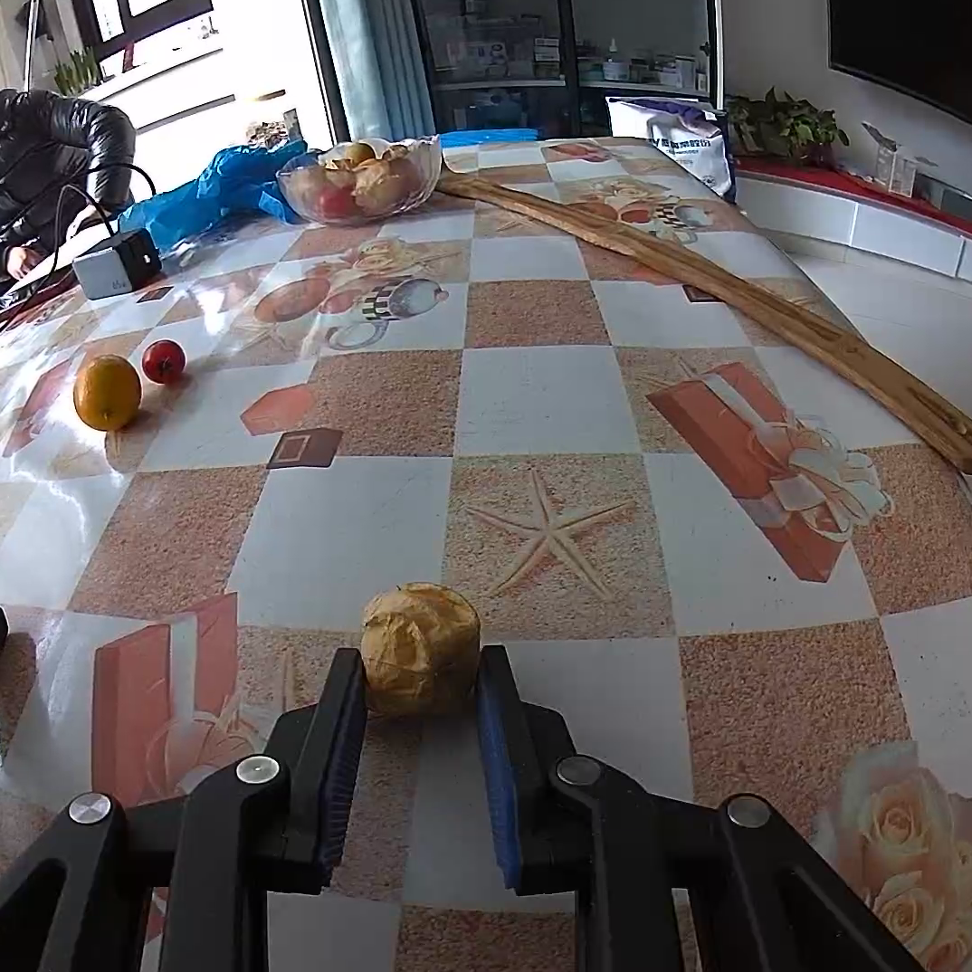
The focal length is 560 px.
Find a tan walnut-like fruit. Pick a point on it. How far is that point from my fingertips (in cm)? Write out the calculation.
Where the fingertips would meet: pixel (429, 675), depth: about 12.9 cm
Tan walnut-like fruit: pixel (421, 650), depth: about 10.5 cm
Ahead = object depth - fingertip depth = 10.5 - 12.9 = -2.4 cm
Right of the fingertips: about -0.2 cm
Down from the fingertips: about -1.2 cm
Distance = sqrt(ahead^2 + right^2 + down^2) = sqrt((-2.4)^2 + (-0.2)^2 + (-1.2)^2) = 2.7 cm
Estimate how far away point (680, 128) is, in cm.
114.2
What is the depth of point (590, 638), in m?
0.13
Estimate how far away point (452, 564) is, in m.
0.15
